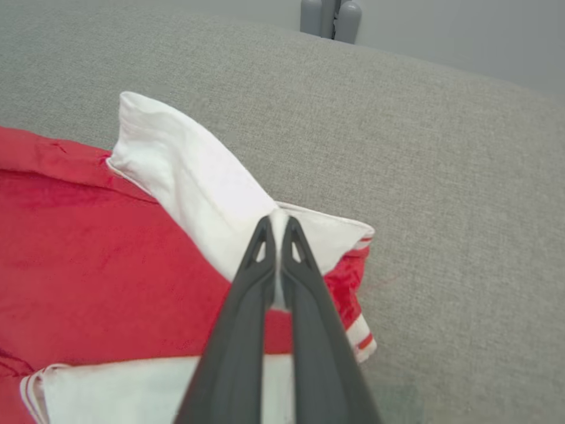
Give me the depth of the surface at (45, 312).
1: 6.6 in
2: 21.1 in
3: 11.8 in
1
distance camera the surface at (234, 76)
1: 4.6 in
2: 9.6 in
2
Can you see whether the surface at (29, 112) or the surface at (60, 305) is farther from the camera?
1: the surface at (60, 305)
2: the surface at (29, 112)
2
